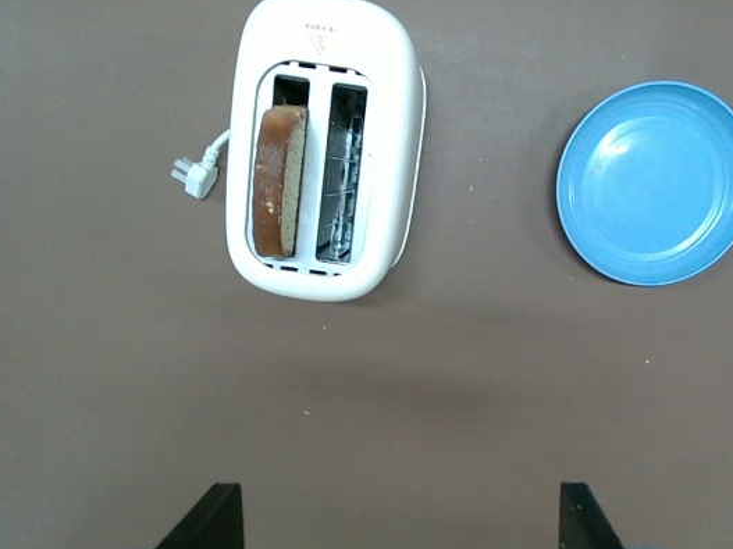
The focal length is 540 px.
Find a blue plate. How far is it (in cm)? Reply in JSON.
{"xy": [657, 181], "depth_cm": 54.2}
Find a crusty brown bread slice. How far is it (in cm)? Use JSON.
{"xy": [276, 170], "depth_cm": 33.9}
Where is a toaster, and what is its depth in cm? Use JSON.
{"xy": [328, 93], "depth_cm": 38.4}
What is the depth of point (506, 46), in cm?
52.4
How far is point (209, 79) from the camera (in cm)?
52.9
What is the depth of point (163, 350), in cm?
58.7
